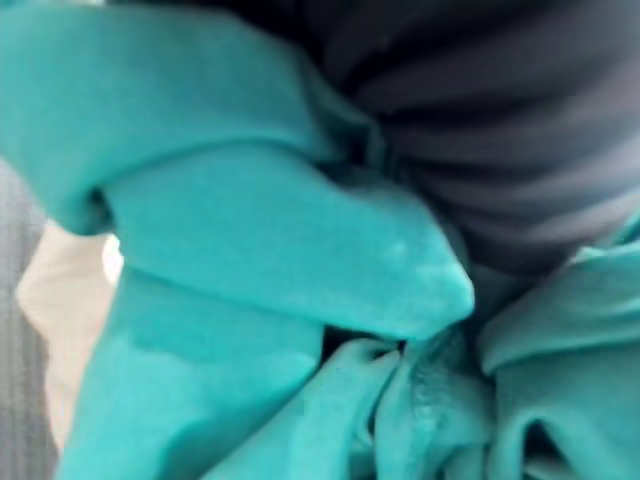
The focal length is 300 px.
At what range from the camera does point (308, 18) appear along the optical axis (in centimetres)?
5.4

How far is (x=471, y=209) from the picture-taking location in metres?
0.073

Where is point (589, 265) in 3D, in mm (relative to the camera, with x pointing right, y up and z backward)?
(63, -4, -72)

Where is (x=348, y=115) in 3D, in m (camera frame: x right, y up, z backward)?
(0.005, 0.030, -0.067)

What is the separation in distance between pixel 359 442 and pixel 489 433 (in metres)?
0.030

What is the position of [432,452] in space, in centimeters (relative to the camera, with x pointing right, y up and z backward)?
(2.4, -4.6, -6.9)

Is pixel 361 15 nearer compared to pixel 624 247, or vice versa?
pixel 361 15

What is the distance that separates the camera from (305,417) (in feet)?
0.213

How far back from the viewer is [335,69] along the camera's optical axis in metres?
0.062

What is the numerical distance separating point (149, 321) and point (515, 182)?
0.081 meters

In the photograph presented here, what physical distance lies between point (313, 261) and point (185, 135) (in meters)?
0.033

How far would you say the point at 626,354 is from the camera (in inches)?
2.46

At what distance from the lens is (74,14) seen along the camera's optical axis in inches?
2.03

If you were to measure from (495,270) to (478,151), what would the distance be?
0.036m

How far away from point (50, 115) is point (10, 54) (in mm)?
12

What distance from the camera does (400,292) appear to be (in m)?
0.061

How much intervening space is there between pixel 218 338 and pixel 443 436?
0.055 m

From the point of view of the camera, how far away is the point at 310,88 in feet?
0.208

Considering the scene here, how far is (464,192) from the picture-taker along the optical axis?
7.0cm
